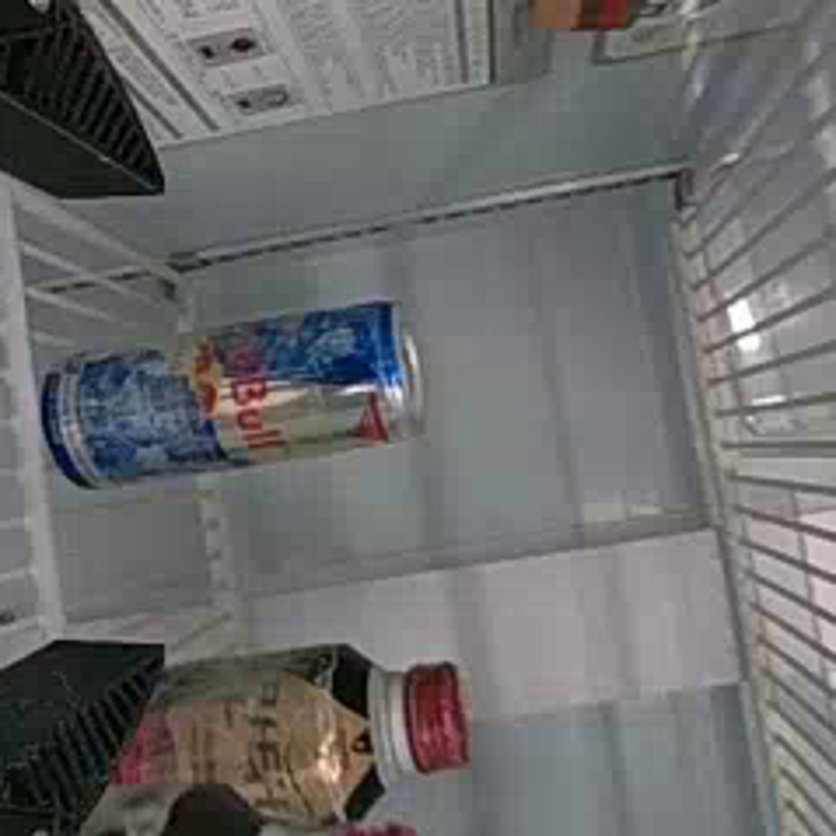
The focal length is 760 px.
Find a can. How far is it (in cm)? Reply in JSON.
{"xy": [285, 390], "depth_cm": 26.2}
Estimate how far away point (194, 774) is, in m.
0.26
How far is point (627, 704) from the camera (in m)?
0.42
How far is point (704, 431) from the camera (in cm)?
41.3
